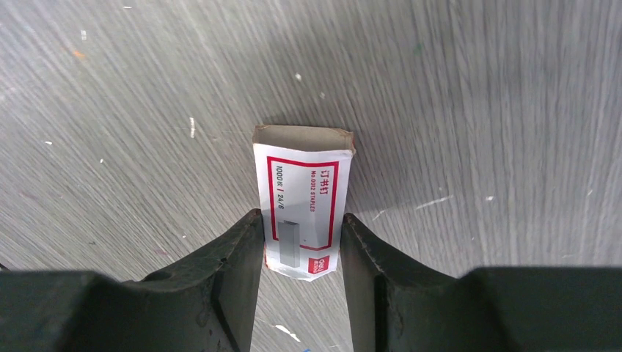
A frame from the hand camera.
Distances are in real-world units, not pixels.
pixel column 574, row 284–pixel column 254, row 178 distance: 12.5cm
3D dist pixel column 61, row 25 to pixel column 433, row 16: 12.9cm
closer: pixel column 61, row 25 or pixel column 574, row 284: pixel column 574, row 284
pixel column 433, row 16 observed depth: 10.2cm
